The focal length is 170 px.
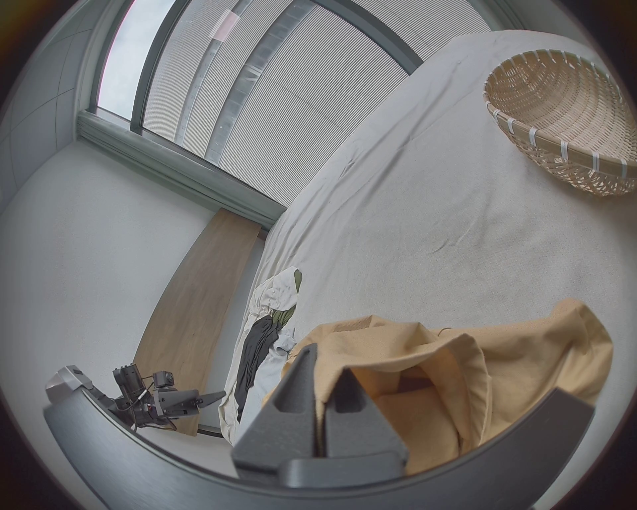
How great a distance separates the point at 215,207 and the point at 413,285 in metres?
1.53

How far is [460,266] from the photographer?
0.17 m

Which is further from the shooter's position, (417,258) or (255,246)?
(255,246)

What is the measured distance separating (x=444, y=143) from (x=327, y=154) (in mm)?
983

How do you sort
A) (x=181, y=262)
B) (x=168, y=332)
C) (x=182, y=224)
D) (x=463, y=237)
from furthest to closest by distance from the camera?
(x=182, y=224)
(x=181, y=262)
(x=168, y=332)
(x=463, y=237)

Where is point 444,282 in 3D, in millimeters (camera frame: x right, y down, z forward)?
(156, 33, 181)

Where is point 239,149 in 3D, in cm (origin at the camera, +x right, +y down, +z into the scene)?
(-58.2, -78.5, 108.8)

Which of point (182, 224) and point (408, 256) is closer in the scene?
point (408, 256)

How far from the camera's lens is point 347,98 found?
2.706ft

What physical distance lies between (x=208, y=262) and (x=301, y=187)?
86.9 cm

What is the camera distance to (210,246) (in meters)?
1.08

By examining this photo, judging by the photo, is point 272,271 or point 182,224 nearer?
point 272,271

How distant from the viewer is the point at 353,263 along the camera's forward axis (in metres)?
0.35

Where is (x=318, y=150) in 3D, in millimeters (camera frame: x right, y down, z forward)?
(9, -726, 1079)

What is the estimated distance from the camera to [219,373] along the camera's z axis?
28.56 inches

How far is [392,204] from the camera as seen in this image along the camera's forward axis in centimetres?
32.3

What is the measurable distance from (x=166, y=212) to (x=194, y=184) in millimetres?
315

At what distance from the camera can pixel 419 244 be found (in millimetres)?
235

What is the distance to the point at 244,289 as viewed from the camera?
3.644 ft

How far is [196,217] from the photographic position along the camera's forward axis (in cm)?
120.3

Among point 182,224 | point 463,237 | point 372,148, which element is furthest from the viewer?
point 182,224

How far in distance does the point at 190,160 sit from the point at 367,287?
57.95 inches

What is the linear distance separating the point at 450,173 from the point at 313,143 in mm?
1064
